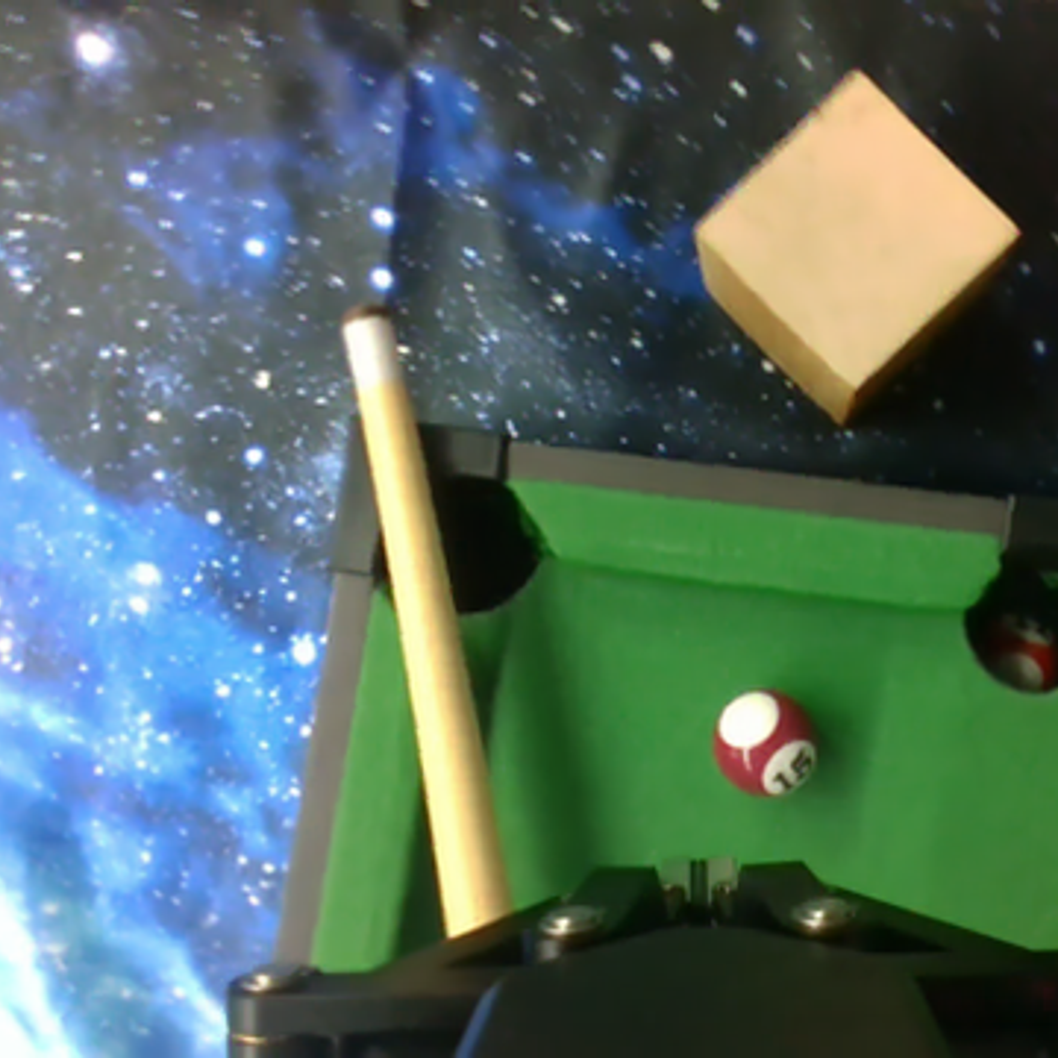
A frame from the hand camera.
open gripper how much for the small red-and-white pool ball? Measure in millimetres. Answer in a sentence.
It's about 22 mm across.
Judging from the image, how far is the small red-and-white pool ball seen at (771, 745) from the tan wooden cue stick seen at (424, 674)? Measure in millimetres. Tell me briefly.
80 mm or so.
